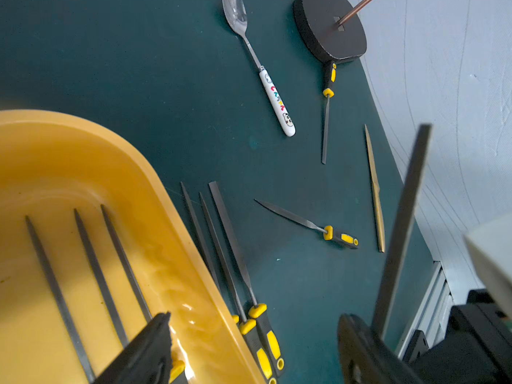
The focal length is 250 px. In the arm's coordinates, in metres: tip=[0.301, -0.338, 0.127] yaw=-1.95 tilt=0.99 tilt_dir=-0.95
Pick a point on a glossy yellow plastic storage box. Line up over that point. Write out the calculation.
Glossy yellow plastic storage box: at (0, 166)
Where the gripper would land: (165, 307)
Error right in the image ≈ -0.096 m
Error up in the image ≈ 0.067 m
Image right, in the arm's axes = (cos(yaw), sin(yaw)) = (cos(-1.95), sin(-1.95)) = (-0.370, -0.929)
Image up, in the arm's axes = (-sin(yaw), cos(yaw)) = (0.929, -0.370)
Move = error right × image right + error up × image up = -0.096 × (-0.370, -0.929) + 0.067 × (0.929, -0.370) = (0.098, 0.064) m
Target = tip + move = (0.301, -0.338) + (0.098, 0.064) = (0.399, -0.274) m
Length of the move = √(0.098² + 0.064²) = 0.117 m
Already lined up (within 0.02 m)? 0.117 ≥ 0.02, so no
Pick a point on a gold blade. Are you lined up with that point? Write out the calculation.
Gold blade: at (370, 153)
Where the gripper would land: (165, 307)
Error right in the image ≈ 0.336 m
Error up in the image ≈ 0.213 m
Image right, in the arm's axes = (cos(yaw), sin(yaw)) = (cos(-1.95), sin(-1.95)) = (-0.370, -0.929)
Image up, in the arm's axes = (-sin(yaw), cos(yaw)) = (0.929, -0.370)
Move = error right × image right + error up × image up = 0.336 × (-0.370, -0.929) + 0.213 × (0.929, -0.370) = (0.074, -0.391) m
Target = tip + move = (0.301, -0.338) + (0.074, -0.391) = (0.375, -0.729) m
Length of the move = √(0.074² + (-0.391)²) = 0.398 m
Lined up (within 0.02 m)? 0.398 ≥ 0.02, so no
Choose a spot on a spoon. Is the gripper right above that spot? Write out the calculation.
Spoon: at (234, 8)
Where the gripper would land: (165, 307)
Error right in the image ≈ 0.044 m
Error up in the image ≈ 0.297 m
Image right, in the arm's axes = (cos(yaw), sin(yaw)) = (cos(-1.95), sin(-1.95)) = (-0.370, -0.929)
Image up, in the arm's axes = (-sin(yaw), cos(yaw)) = (0.929, -0.370)
Move = error right × image right + error up × image up = 0.044 × (-0.370, -0.929) + 0.297 × (0.929, -0.370) = (0.260, -0.151) m
Target = tip + move = (0.301, -0.338) + (0.260, -0.151) = (0.561, -0.489) m
Length of the move = √(0.260² + (-0.151)²) = 0.301 m
Lined up (within 0.02 m)? 0.301 ≥ 0.02, so no
